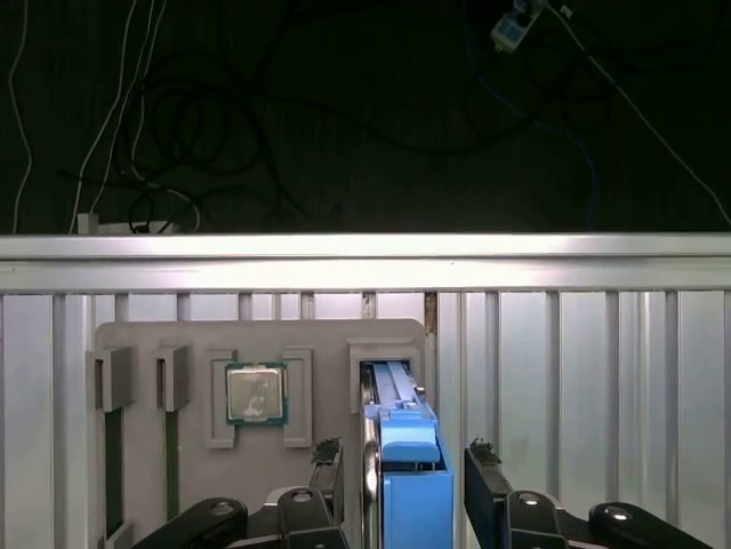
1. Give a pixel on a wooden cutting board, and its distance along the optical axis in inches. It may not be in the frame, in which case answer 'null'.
null
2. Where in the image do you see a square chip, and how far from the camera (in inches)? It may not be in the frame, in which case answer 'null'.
column 255, row 395, 10.6 in
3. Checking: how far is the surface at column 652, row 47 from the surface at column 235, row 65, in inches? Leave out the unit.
41.2
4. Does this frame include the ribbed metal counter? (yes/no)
Yes.
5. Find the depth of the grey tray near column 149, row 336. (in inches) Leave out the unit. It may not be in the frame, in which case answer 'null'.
11.0
